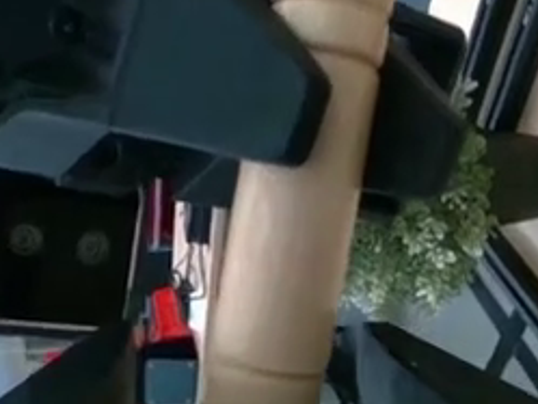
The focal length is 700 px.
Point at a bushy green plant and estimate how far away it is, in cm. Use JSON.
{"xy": [420, 249], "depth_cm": 45.9}
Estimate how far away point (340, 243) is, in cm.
9.4
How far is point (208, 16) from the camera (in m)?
0.092
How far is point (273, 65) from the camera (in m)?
0.084
